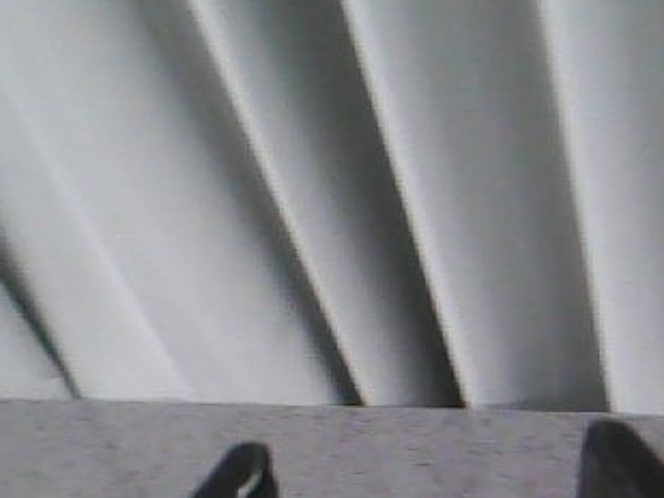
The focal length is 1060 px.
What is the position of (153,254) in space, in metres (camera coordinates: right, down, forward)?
(-0.097, 0.003, 0.589)

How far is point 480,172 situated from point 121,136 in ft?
0.602

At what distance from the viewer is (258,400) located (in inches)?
25.11

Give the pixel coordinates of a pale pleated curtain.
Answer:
(426, 54)

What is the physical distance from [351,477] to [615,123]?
236mm

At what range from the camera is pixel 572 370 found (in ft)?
1.874

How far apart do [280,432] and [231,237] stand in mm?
119

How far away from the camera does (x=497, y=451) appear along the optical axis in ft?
1.759

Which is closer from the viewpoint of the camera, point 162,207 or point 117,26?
point 117,26

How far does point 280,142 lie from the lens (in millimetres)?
520

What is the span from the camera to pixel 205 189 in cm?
56.1

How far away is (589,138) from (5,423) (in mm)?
451

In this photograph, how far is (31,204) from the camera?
0.627 meters

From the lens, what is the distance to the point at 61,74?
53.5 centimetres

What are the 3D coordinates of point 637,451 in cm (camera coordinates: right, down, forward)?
(3.0, 2.0, 10.3)

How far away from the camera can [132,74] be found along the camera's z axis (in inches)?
20.85

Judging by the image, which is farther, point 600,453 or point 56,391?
point 56,391

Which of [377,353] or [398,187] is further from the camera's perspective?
[377,353]
